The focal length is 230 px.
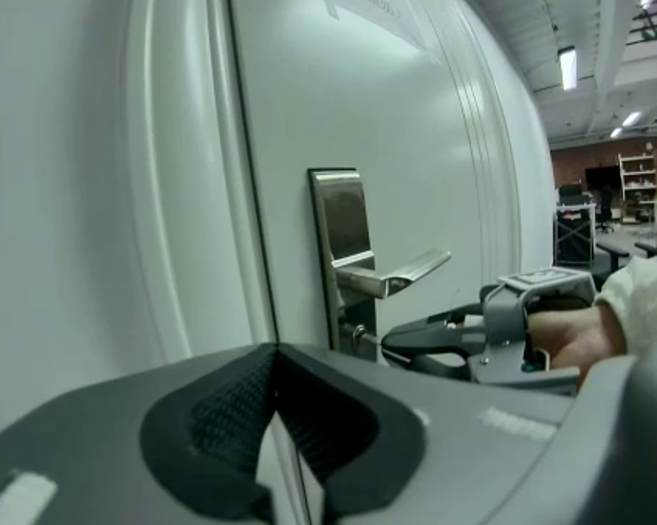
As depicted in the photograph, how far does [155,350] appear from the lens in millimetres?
150

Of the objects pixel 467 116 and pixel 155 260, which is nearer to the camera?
pixel 155 260

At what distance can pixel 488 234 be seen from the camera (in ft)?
1.915

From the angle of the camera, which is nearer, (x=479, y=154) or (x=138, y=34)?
(x=138, y=34)

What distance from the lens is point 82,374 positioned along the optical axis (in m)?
0.117

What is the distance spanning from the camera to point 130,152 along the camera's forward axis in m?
0.114

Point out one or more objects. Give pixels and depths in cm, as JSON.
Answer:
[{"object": "lock plate", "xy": [341, 226], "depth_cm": 24.8}]

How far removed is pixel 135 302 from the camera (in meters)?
0.140

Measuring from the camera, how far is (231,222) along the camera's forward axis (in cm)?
18.4

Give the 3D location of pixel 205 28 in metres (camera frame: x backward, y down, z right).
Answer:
(-0.136, -0.222, -0.106)

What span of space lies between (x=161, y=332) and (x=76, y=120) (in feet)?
0.600

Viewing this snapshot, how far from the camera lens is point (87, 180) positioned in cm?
10.8

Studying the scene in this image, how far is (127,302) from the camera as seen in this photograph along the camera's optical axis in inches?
5.39

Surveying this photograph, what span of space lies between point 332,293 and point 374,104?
0.257 metres

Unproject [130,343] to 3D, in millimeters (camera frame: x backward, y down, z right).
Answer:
(-141, 69, -151)

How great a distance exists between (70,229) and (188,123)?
0.125 m

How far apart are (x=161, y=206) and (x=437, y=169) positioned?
425mm

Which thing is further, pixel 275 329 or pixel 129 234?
pixel 275 329
